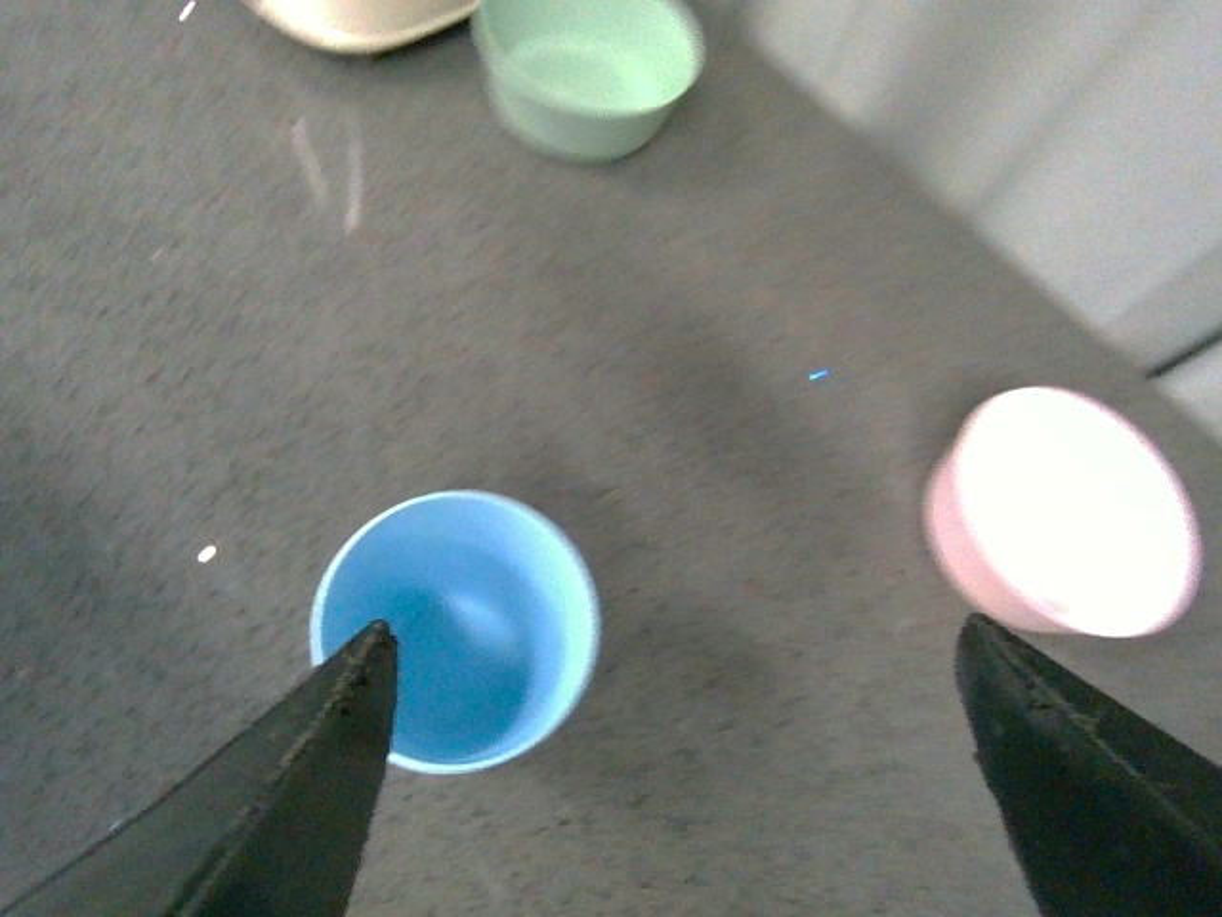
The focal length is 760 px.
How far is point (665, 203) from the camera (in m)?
0.427
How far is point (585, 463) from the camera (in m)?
0.346
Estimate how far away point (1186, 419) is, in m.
0.450
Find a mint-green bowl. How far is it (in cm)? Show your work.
Position in the image: (587, 75)
Opposite edges: (487, 81), (694, 81)
Size in pixels = 694 − 487 = 207 px
Actual size ≈ 11.2 cm
Depth = focal length × actual size / size in pixels = 760 × 11.2 / 207 = 41.1 cm
